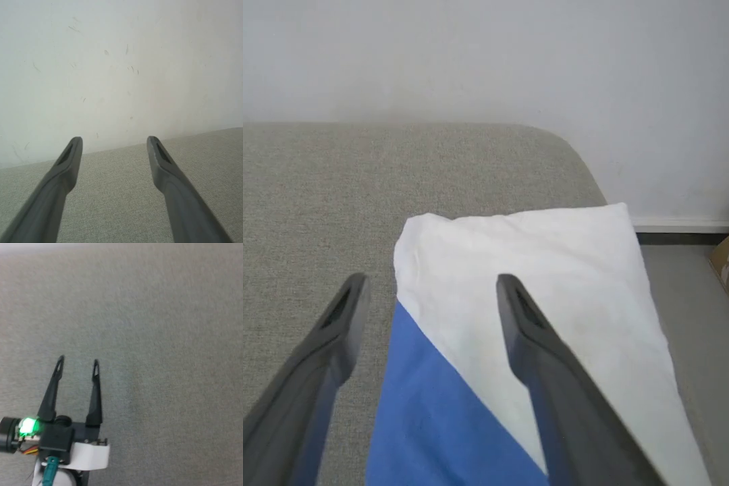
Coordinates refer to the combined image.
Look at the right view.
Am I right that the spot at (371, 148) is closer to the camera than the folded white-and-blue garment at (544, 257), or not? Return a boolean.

False

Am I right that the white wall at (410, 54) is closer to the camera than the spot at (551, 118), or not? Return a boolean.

True

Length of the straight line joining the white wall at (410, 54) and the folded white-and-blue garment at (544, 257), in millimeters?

Around 341 millimeters.

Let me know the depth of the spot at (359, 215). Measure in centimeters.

Around 26.3 centimeters.

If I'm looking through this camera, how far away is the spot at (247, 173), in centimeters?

Around 27.6 centimeters.

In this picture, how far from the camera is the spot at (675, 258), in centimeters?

Around 77.5 centimeters.

